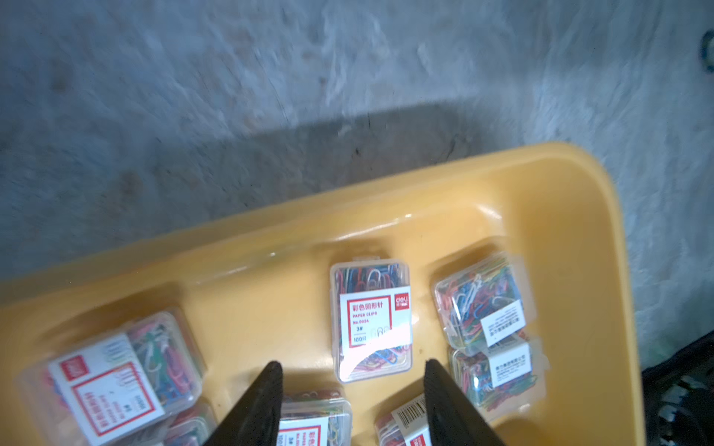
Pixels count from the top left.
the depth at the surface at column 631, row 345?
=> That's 0.151 m.
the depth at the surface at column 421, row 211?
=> That's 0.184 m.
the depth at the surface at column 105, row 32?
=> That's 0.140 m.
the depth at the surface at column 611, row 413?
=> That's 0.167 m.
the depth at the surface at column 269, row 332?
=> That's 0.166 m.
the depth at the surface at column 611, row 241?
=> That's 0.145 m.
